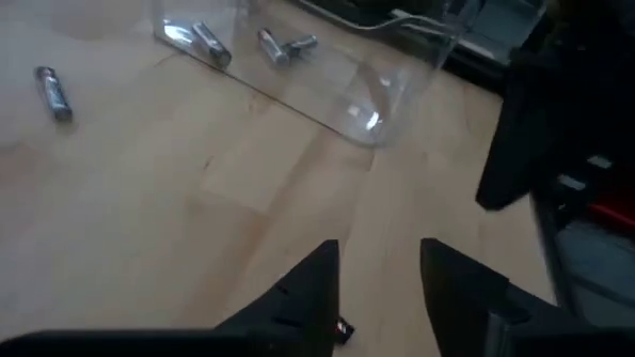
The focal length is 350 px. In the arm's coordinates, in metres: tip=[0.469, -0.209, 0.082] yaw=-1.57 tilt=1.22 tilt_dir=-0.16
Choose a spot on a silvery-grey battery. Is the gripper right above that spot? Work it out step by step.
Silvery-grey battery: pixel (209, 43)
Spot straight below the gripper: (301, 354)
Offset right in the picture ≈ -0.110 m
Offset up in the picture ≈ 0.233 m
Picture right, in the arm's axes = (cos(yaw), sin(yaw)) = (cos(-1.57), sin(-1.57)) = (0.001, -1.000)
Picture up, in the arm's axes = (-sin(yaw), cos(yaw)) = (1.000, 0.001)
Move = offset right * picture right + offset up * picture up = -0.110 * (0.001, -1.000) + 0.233 * (1.000, 0.001) = (0.233, 0.110) m
New position = tip + move = (0.469, -0.209) + (0.233, 0.110) = (0.702, -0.099) m
Distance to move = sqrt(0.233^2 + 0.110^2) = 0.258 m
Lined up (within 0.02 m)? 0.258 >= 0.02, so no
